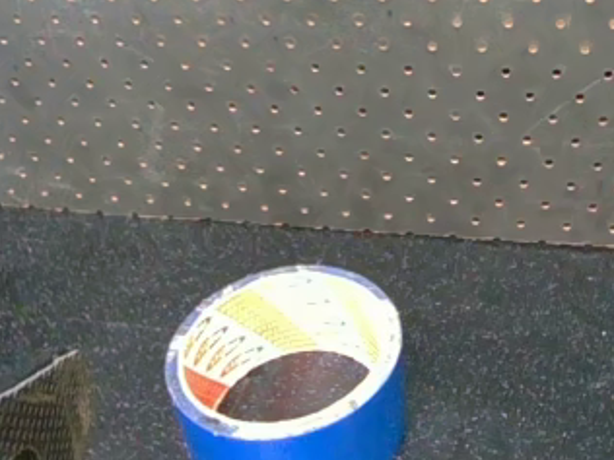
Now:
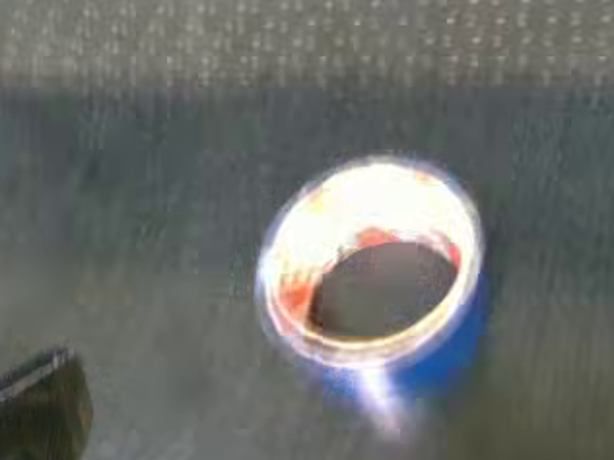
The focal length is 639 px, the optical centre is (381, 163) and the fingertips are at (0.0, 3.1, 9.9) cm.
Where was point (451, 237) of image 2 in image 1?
[371, 336]
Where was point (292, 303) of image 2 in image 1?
[200, 390]
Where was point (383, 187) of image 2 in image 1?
[309, 286]
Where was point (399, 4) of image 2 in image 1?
[342, 158]
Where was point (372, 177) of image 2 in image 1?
[300, 274]
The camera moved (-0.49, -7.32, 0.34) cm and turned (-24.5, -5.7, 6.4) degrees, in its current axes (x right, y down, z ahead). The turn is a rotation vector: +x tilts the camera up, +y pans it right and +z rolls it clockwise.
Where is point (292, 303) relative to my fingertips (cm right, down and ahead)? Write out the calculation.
Match in image 1: (200, 390)
Lens distortion: small
With the camera's turn undone = (200, 390) rotated by (24.5, 5.7, -6.4) degrees = (286, 120)
Shift in y = 120 - 303 = -183 px
Pixels from centre = 120 - 163 = -43 px
Depth = (focal length * move down - pixels from centre * move ahead) / shift = (639 * (-7.32) - (-43) * 0.34) / (-183) = (-4677.48 - (-14.62)) / (-183) = -4662.86 / (-183) = 25.5 cm
Right of the camera = (x - centre x) * depth / focal length = (292 - 381) * 25.5 / 639 = -3.6 cm
Down from the camera = (y - centre y) * depth / focal length = (303 - 163) * 25.5 / 639 = 5.6 cm
From the fingertips = (right, down, depth) - fingertips = (-3.6, 5.6, 25.5) - (0.0, 3.1, 9.9) = (-3.6, 2.5, 15.6) cm
If I closed now, would that point be between the fingertips? no
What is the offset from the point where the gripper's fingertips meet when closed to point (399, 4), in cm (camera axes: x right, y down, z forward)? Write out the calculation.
Match in image 1: (342, 158)
Lens distortion: small
With the camera's turn undone = (342, 158) rotated by (24.5, 5.7, -6.4) degrees = (389, -132)
Shift in y = -132 - 4 = -136 px
Pixels from centre = -132 - 163 = -295 px
Depth = (focal length * move down - pixels from centre * move ahead) / shift = (639 * (-7.32) - (-295) * 0.34) / (-136) = (-4677.48 - (-100.3)) / (-136) = -4577.18 / (-136) = 33.7 cm
Right of the camera = (x - centre x) * depth / focal length = (399 - 381) * 33.7 / 639 = 0.9 cm
Down from the camera = (y - centre y) * depth / focal length = (4 - 163) * 33.7 / 639 = -8.4 cm
From the fingertips = (right, down, depth) - fingertips = (0.9, -8.4, 33.7) - (0.0, 3.1, 9.9) = (0.9, -11.5, 23.8) cm
If I closed now, would that point be between the fingertips? no
